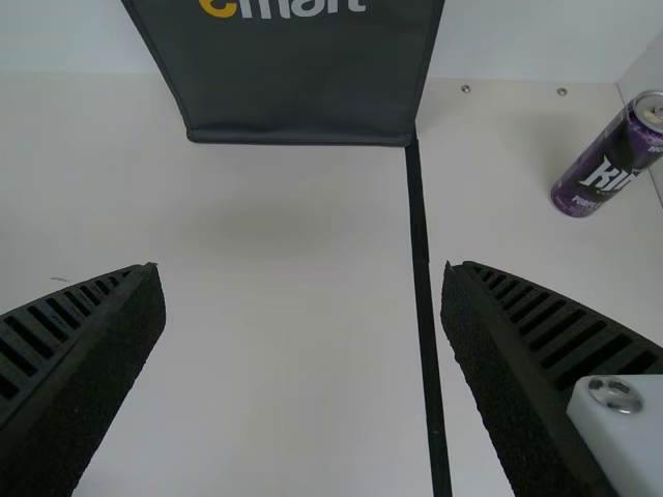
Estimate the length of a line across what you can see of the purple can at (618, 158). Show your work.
Real size ~ 5.6 cm
Endpoints: (597, 136), (636, 176)
Size in the image = sqrt((636 - 597)**2 + (176 - 136)**2) = 56 px
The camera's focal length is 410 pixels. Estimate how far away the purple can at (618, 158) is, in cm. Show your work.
Distance from the camera = focal length * real size / size in the image = 410 * 5.6 / 56 = 41.0 cm
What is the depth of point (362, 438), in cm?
39.2
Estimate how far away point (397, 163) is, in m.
0.529
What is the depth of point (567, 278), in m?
0.466
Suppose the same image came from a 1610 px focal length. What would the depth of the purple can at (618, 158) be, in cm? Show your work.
Distance from the camera = focal length * real size / size in the image = 1610 * 5.6 / 56 = 161.0 cm
